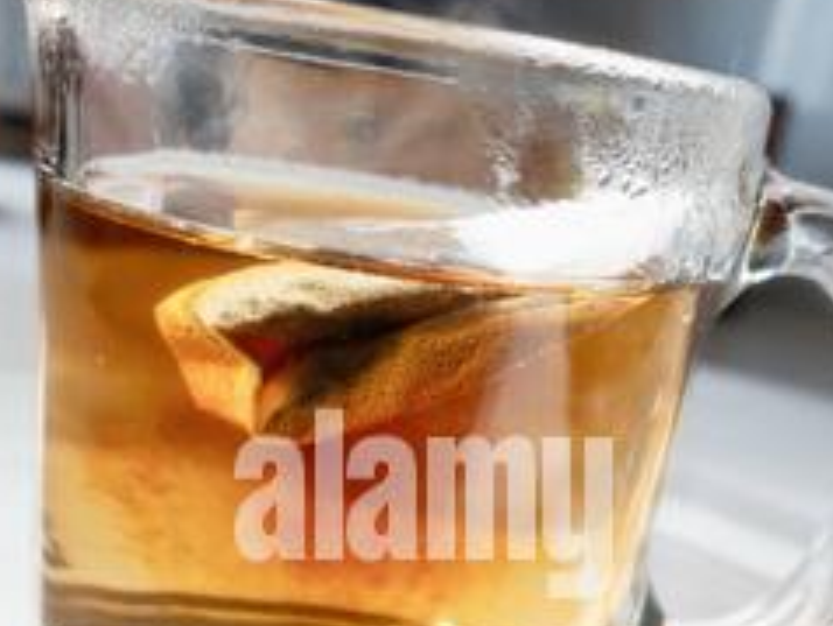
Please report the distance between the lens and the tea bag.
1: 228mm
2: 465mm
1

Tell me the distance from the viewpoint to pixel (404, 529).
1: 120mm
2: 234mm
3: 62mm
2

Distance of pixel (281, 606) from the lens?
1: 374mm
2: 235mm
2

